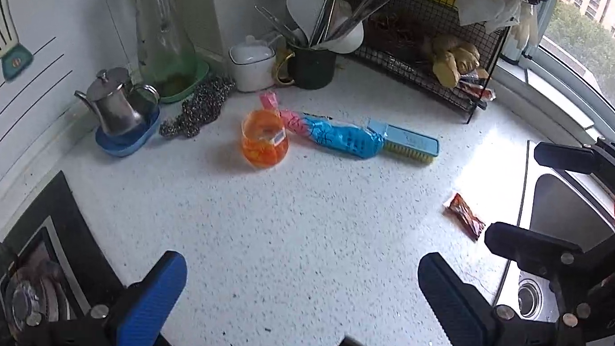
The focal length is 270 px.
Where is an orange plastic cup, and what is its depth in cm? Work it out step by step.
Location: (265, 141)
Endpoints: (264, 109), (264, 167)
Size in pixels = 167 − 109 = 58 px
True size ≈ 7.7 cm
Distance = focal length × true size / size in pixels = 270 × 7.7 / 58 = 35.8 cm
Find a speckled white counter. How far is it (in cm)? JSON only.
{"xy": [296, 230], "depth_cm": 32.2}
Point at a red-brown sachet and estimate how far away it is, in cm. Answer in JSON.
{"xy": [465, 215], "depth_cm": 32.0}
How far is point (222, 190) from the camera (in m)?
0.352
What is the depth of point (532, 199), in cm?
33.9
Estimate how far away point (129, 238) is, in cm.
30.7
